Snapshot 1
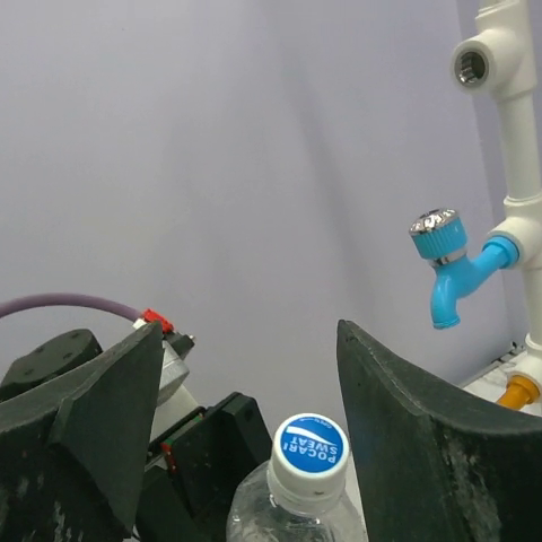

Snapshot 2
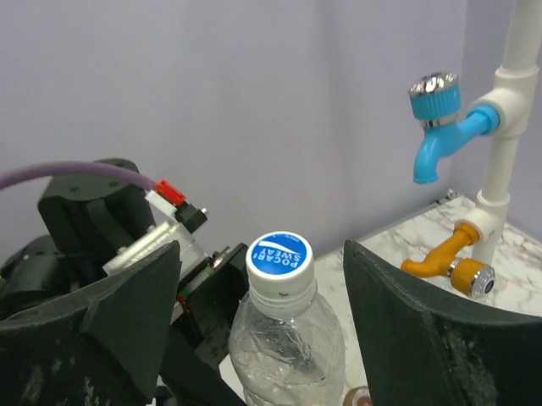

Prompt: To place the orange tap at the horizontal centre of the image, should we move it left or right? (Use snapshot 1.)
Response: left

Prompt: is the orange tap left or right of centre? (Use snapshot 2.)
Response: right

